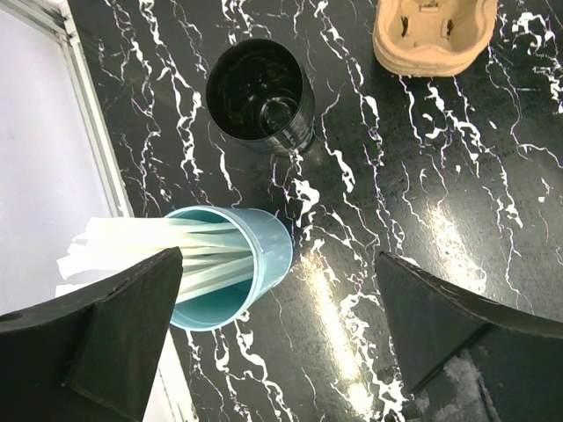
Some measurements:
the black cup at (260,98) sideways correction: Left by 0.02m
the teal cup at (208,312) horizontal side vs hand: Left
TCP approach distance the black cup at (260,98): 0.25m
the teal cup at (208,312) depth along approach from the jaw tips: 0.05m
